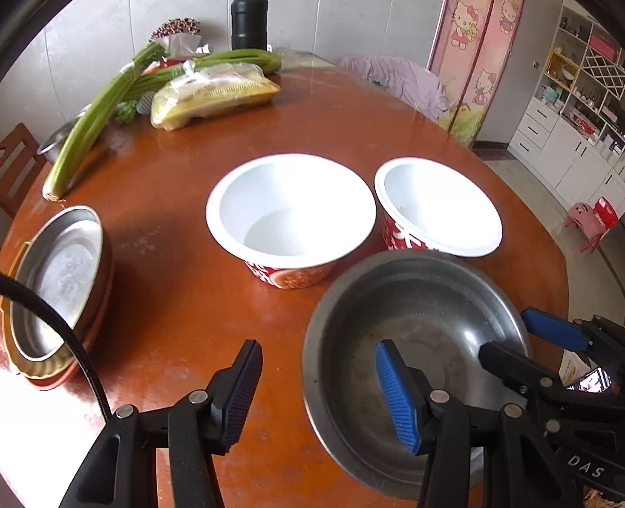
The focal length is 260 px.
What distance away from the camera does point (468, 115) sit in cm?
164.6

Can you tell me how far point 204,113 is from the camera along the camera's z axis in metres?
0.346

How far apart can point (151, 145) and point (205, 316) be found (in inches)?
12.28

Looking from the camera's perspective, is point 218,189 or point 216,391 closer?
point 216,391

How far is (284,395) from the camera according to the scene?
0.463 feet

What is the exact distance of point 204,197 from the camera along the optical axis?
245 mm

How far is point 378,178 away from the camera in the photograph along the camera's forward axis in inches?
7.32

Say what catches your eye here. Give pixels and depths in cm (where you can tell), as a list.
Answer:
- wooden chair (8, 168)
- yellow food bag (213, 95): 33.2 cm
- orange plate (8, 334)
- black flask (249, 21)
- small steel bowl (64, 134)

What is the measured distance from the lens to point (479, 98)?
150.6 cm

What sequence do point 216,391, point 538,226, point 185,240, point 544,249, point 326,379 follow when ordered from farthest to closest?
point 538,226 → point 544,249 → point 185,240 → point 326,379 → point 216,391

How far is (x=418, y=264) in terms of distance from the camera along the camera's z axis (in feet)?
0.505

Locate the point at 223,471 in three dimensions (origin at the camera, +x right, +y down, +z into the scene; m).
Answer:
(-0.055, 0.126, 0.108)

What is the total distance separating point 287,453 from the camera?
0.390 ft

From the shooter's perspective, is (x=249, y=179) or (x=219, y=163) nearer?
(x=249, y=179)

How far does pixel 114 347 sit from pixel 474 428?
0.222 meters

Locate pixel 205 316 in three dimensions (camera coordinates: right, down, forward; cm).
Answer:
(-7.6, 4.2, 17.0)

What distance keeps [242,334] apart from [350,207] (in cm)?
11.5

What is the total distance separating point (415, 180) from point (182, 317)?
0.222 m
